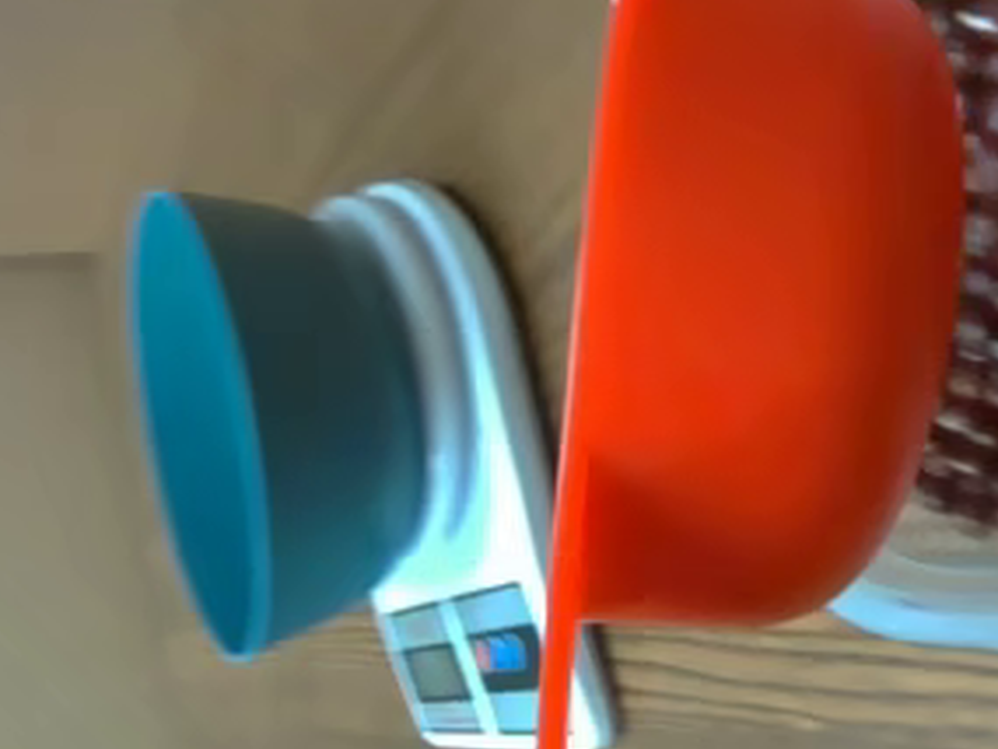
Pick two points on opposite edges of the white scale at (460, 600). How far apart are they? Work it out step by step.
Actual size ≈ 21.3 cm
Edge pixels: (410, 182), (492, 747)
Apparent size = √((492 − 410)² + (747 − 182)²) = 571 px
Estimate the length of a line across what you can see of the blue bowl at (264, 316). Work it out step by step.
Actual size ≈ 13.9 cm
Edge pixels: (251, 204), (314, 626)
Apparent size = √((314 − 251)² + (626 − 204)²) = 427 px
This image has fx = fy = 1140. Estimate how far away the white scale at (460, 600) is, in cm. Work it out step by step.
Depth = focal length × actual size / apparent size = 1140 × 21.3 / 571 = 42.5 cm
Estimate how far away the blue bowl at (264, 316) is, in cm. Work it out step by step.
Depth = focal length × actual size / apparent size = 1140 × 13.9 / 427 = 37.1 cm
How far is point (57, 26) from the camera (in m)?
0.69
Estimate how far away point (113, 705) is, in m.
1.12
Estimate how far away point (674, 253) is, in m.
0.09
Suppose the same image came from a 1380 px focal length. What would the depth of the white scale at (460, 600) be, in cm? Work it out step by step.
Depth = focal length × actual size / apparent size = 1380 × 21.3 / 571 = 51.5 cm
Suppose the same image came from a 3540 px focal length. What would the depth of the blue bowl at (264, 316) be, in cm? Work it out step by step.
Depth = focal length × actual size / apparent size = 3540 × 13.9 / 427 = 115.2 cm
